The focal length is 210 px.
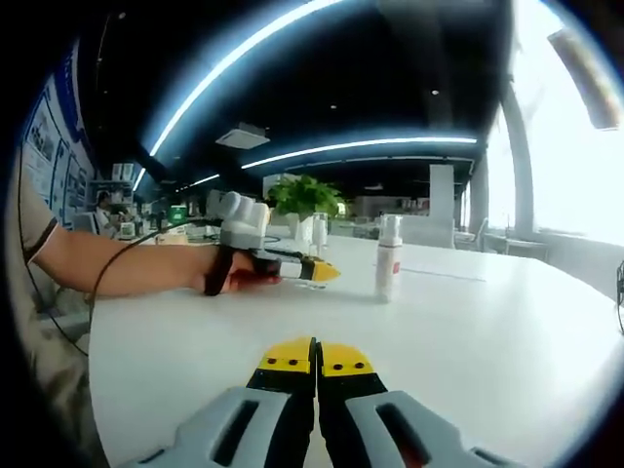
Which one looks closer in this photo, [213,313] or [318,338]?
[318,338]

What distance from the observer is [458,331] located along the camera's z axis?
17.7cm

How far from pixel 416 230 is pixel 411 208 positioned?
4337 mm

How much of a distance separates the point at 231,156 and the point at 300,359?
525.3cm

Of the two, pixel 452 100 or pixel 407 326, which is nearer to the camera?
pixel 407 326

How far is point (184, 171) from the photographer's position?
4.644 meters

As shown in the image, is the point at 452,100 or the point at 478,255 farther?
the point at 452,100

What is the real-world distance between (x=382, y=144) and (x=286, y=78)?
2.517 metres

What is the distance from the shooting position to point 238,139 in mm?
3645

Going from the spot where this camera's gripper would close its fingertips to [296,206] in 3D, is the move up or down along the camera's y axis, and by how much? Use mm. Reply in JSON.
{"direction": "up", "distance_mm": 209}

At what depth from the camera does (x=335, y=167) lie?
5189 millimetres

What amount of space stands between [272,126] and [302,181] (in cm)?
314.7

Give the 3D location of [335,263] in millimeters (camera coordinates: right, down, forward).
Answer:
(38, 59, 523)

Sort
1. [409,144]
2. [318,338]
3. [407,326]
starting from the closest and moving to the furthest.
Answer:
1. [318,338]
2. [407,326]
3. [409,144]

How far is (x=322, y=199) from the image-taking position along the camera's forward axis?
92.1 cm

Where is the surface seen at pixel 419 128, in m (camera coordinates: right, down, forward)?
(1.740, -1.980, 2.953)

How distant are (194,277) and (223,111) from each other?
11.910 ft

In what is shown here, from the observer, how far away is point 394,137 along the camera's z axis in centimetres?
341.8

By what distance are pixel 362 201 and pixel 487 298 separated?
514.6 cm

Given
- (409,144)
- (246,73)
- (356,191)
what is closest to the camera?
(246,73)

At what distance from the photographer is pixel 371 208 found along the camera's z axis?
204.89 inches

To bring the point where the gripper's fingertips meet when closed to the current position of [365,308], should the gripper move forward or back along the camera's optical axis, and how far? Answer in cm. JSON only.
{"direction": "forward", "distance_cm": 12.9}

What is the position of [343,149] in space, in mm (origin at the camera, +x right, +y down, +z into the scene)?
(500, -1996, 4218)

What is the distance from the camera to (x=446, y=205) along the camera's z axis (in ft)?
14.484

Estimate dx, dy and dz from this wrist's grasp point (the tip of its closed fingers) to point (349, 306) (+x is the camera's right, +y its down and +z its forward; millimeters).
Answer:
(26, 32, 134)

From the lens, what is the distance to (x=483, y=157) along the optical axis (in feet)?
10.737

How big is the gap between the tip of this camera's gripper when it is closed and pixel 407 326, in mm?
123
